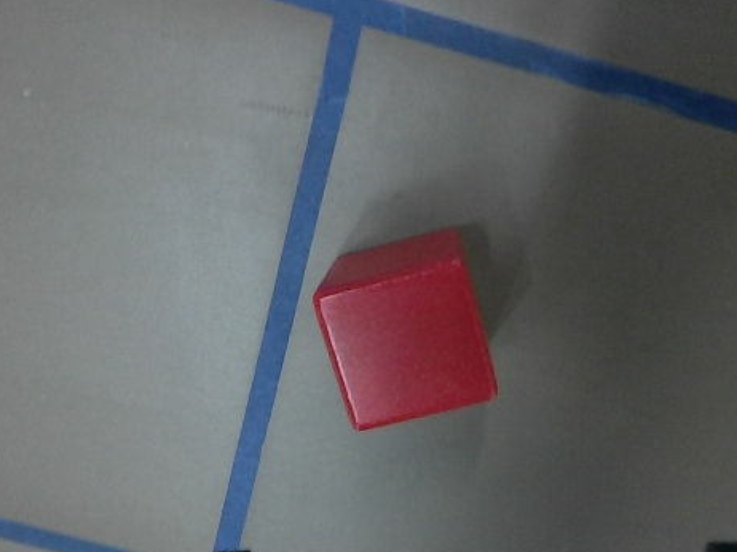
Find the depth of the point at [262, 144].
Its depth is about 26.7 centimetres.
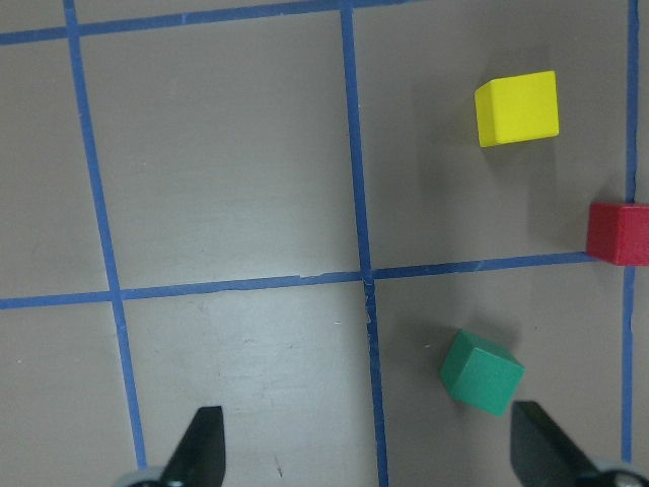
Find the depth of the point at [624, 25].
Its depth is about 40.0 centimetres.
